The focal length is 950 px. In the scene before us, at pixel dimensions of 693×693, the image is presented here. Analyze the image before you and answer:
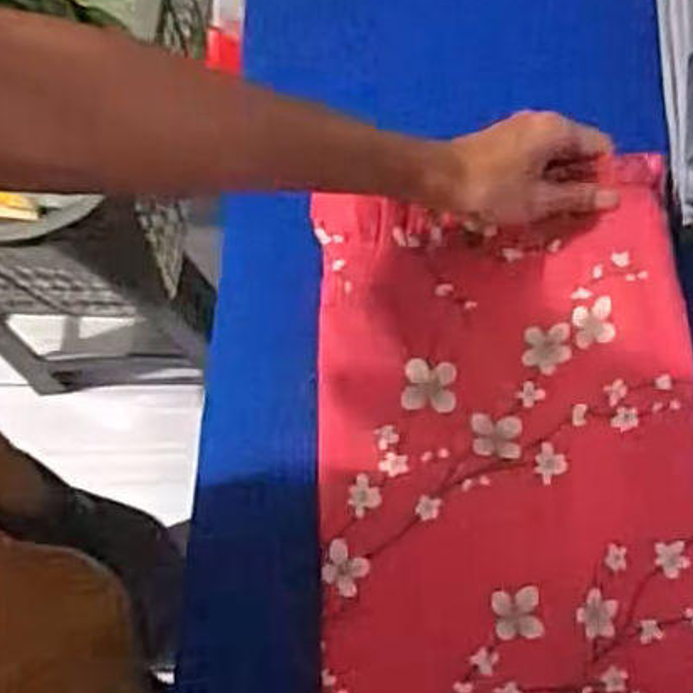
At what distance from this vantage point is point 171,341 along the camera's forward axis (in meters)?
1.343

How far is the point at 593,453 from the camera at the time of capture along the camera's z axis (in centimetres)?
55.9

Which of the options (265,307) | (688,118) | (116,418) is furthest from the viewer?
(116,418)

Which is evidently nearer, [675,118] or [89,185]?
[89,185]

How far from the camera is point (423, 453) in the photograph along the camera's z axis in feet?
1.934

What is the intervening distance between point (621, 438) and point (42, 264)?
0.525 metres

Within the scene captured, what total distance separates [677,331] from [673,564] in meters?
0.141

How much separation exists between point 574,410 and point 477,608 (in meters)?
0.134

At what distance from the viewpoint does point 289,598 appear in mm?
611

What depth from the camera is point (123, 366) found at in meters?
1.471

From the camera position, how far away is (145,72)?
0.433 metres

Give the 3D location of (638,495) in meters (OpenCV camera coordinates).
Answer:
(0.174, 0.089, 0.541)

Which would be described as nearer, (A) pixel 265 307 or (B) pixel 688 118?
(B) pixel 688 118

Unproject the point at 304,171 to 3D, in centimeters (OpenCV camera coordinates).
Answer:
(-1.8, -8.7, 48.5)

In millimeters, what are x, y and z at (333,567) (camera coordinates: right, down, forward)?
(-5, 130, 564)

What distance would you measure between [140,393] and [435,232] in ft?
3.091

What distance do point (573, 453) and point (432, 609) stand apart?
0.126 m

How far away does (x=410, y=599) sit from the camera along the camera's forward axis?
1.841ft

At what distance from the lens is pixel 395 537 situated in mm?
575

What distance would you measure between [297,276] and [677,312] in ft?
0.791

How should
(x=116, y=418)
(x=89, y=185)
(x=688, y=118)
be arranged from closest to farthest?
(x=89, y=185), (x=688, y=118), (x=116, y=418)

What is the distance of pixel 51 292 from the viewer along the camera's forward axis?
0.925 meters
